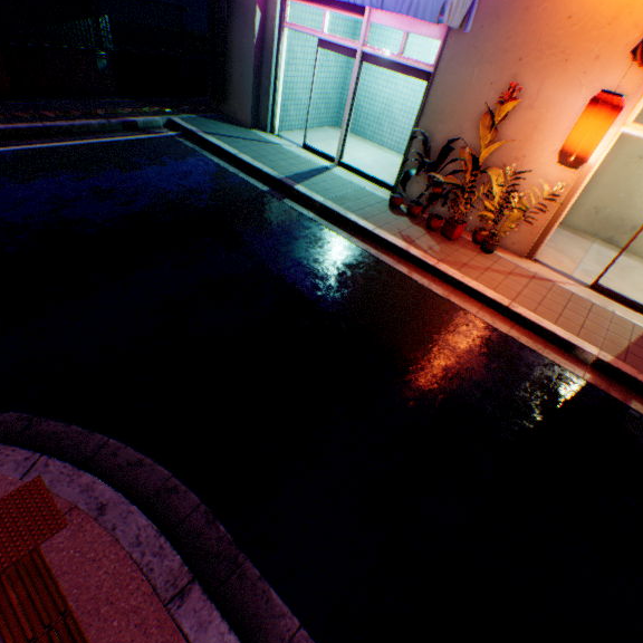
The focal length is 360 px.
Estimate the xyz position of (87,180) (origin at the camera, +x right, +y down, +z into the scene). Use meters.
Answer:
(-4.47, -2.70, 6.77)

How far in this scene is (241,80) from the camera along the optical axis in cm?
971

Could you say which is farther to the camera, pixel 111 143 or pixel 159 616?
pixel 111 143

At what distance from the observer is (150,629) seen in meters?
2.21

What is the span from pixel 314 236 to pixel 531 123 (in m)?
4.20

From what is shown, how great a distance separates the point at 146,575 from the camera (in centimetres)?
241

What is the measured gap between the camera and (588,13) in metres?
5.35

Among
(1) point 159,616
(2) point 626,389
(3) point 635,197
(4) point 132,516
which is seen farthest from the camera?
(3) point 635,197

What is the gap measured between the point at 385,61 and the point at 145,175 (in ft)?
18.2

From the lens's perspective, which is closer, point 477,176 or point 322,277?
point 322,277

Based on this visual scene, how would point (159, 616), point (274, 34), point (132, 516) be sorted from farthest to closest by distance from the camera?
point (274, 34) > point (132, 516) > point (159, 616)

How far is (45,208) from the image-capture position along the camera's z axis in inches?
229

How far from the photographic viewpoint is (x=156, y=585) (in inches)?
93.7

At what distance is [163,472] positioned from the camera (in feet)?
10.2

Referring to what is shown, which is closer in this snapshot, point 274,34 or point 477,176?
point 477,176

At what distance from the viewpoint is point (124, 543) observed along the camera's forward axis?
252 cm

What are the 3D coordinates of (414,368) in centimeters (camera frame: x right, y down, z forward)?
(122, 62, 470)

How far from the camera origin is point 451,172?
7.20m

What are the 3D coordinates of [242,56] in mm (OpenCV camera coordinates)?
(-2052, -6896, 9353)

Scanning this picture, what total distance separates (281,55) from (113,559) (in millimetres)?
10709

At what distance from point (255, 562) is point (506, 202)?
22.2ft

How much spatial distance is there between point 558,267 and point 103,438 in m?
8.20

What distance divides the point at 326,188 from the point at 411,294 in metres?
3.61
